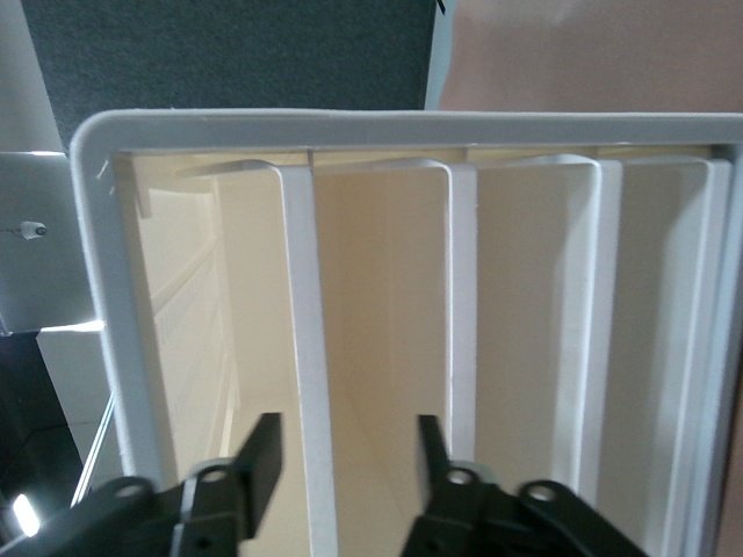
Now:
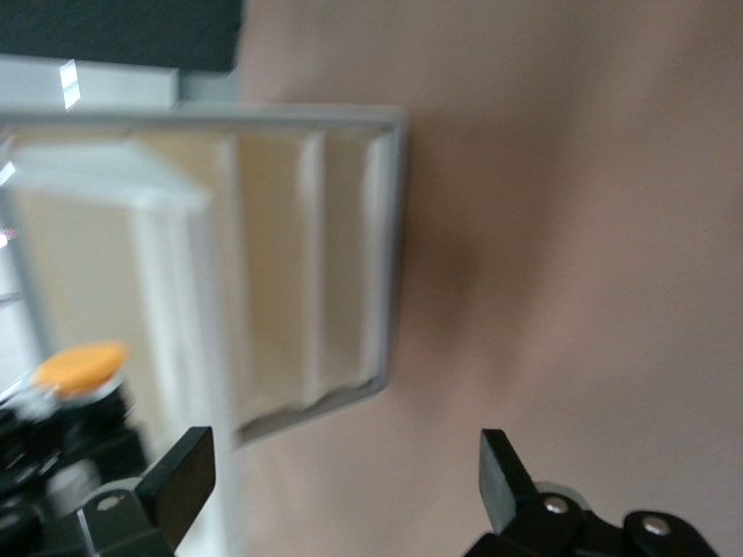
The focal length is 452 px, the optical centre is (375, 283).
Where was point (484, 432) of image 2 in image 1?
on the gripper
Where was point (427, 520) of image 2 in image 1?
out of view
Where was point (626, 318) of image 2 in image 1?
out of view
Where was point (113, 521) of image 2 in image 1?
on the gripper
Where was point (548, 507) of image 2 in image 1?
on the gripper
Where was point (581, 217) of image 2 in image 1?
out of view
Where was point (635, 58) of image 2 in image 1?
out of view
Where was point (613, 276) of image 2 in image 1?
out of view
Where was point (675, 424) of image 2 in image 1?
out of view
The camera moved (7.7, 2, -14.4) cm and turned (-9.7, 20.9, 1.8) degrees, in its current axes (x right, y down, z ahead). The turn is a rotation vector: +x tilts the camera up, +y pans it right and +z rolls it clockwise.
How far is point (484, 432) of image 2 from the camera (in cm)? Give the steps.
In image 1: it moves with the camera, so can't triangulate
Depth ≈ 14.5 cm
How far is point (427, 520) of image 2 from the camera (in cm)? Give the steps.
In image 1: out of view, so can't triangulate
Depth ≈ 45.4 cm
